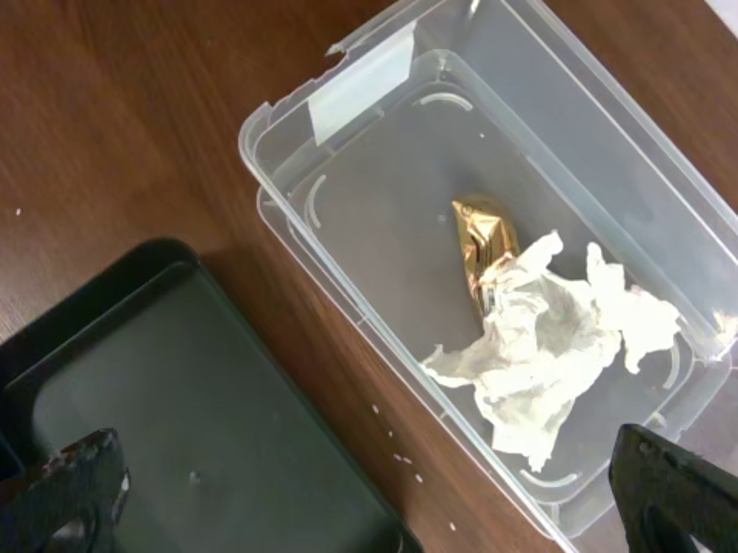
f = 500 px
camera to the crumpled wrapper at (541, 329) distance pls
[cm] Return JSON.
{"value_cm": 30.3}

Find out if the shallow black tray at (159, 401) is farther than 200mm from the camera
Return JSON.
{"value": true}

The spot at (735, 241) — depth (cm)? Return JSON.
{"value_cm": 27.7}

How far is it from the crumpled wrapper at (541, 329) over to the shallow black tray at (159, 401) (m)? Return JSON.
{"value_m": 0.253}

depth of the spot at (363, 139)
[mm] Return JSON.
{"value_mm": 368}

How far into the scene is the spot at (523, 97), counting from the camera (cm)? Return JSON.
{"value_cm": 34.7}

